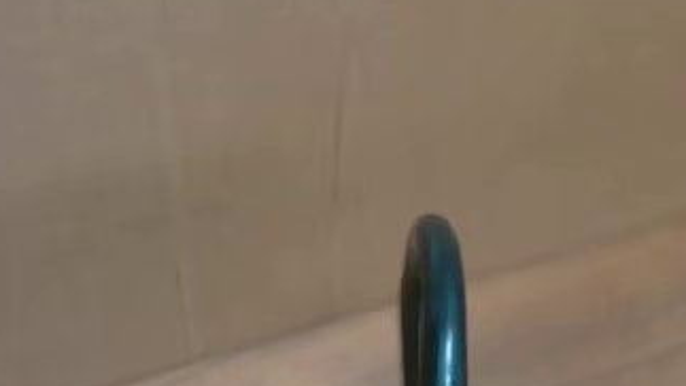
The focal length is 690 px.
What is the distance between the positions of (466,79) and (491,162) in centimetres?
11.7

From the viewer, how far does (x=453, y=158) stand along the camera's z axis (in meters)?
0.669

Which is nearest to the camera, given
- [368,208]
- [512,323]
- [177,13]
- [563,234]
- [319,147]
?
[177,13]

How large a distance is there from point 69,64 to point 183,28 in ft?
0.250

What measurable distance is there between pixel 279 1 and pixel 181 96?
10.0 centimetres

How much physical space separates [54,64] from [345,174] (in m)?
0.251

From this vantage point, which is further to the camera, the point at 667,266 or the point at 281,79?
the point at 667,266

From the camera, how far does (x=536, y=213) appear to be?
30.70 inches

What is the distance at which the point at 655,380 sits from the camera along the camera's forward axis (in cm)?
71.9

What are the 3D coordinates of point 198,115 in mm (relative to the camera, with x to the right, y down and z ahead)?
(-105, -57, 542)

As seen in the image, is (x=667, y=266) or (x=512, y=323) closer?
(x=512, y=323)

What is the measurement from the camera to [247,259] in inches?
25.98

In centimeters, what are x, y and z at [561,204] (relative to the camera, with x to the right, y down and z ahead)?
(25.8, 1.4, 78.7)

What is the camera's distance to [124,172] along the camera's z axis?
553 millimetres

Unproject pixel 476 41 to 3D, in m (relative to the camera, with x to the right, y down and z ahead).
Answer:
(0.115, -0.130, 0.585)

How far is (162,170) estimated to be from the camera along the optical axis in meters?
0.562

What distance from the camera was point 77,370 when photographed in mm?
672

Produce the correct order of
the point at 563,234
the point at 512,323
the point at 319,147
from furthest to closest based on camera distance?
the point at 563,234 → the point at 512,323 → the point at 319,147

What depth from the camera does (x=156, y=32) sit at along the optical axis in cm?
48.7

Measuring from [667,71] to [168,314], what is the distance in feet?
1.847

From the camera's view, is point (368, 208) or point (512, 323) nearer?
point (368, 208)

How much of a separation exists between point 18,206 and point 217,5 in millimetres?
210

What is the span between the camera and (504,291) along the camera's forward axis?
0.804m
